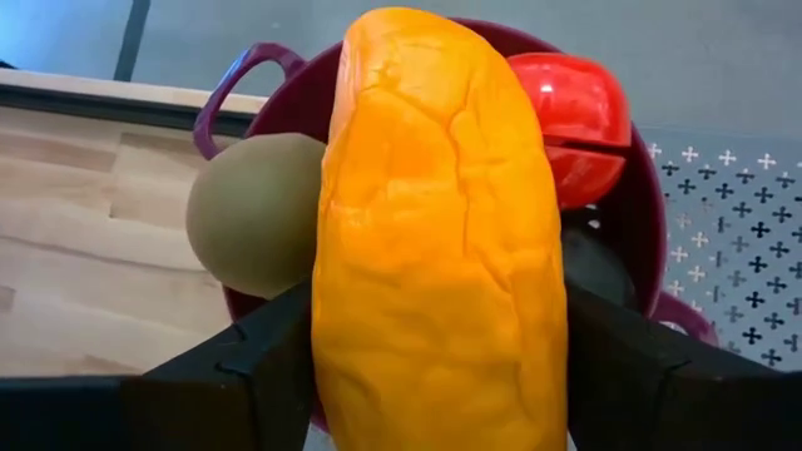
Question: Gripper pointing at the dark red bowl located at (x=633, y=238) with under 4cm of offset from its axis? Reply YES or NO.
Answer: NO

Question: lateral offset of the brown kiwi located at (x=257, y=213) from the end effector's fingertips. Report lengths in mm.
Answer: Around 49mm to the left.

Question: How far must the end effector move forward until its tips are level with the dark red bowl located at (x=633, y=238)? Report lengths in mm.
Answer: I'd say 27mm.

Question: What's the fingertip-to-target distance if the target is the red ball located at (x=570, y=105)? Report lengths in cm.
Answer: 6.5cm away.

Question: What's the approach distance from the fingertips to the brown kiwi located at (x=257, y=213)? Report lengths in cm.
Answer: Around 1.0cm to go.

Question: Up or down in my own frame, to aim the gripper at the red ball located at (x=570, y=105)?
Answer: Move the gripper up.

